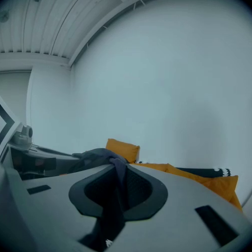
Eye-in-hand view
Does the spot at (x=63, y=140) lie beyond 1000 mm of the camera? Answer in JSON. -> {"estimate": true}
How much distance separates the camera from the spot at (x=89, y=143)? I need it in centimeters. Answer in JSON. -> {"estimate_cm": 115.2}
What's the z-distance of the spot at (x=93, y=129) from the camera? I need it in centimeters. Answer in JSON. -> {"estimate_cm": 104.6}
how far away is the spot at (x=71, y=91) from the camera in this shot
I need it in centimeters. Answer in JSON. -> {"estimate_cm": 149.0}
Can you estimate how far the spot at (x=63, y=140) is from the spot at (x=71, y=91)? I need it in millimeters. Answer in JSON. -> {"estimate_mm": 1159}
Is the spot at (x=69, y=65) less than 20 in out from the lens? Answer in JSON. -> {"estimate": false}
